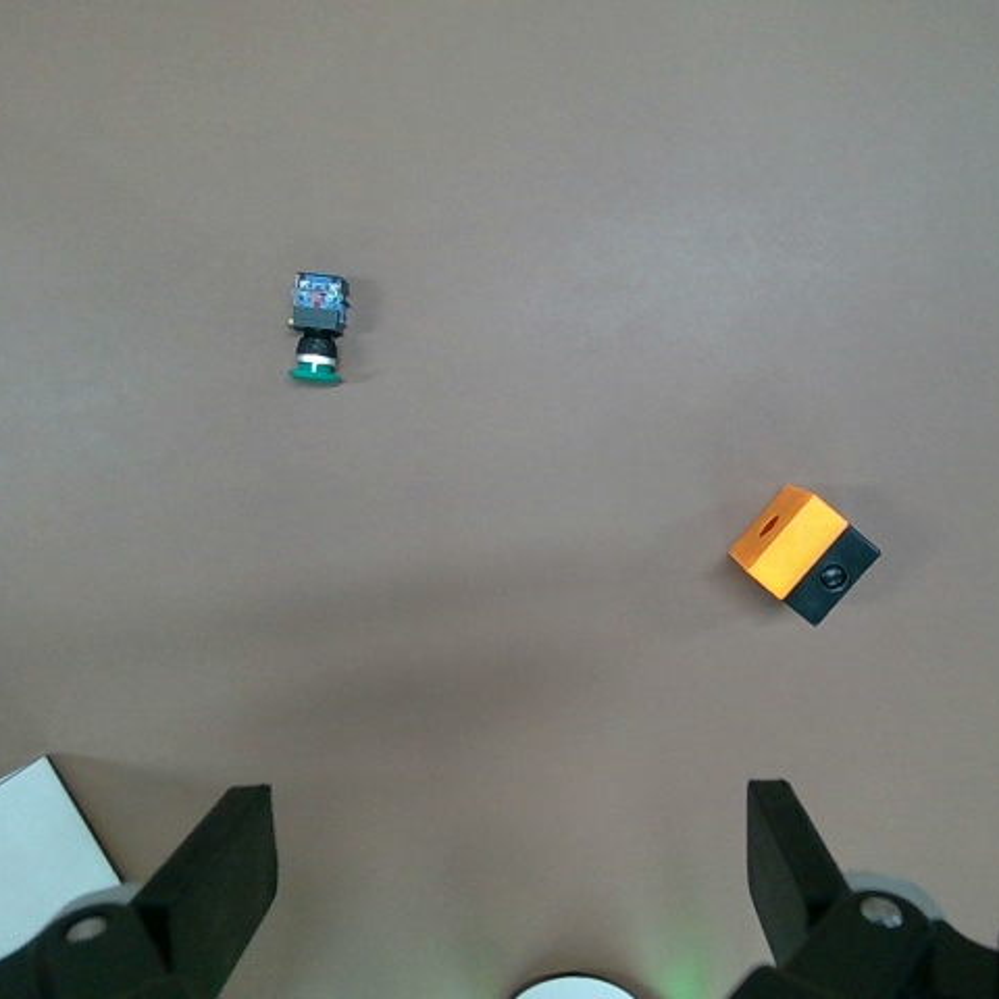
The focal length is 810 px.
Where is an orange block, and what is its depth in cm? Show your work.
Location: (798, 525)
Opposite edges: (756, 577), (822, 499)
Apparent size = √((822 − 756)² + (577 − 499)²) = 102 px
Actual size ≈ 7.1 cm
Depth = focal length × actual size ÷ apparent size = 810 × 7.1 ÷ 102 = 56.4 cm
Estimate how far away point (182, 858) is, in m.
0.122
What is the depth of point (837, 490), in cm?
63.3
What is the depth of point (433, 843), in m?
0.679
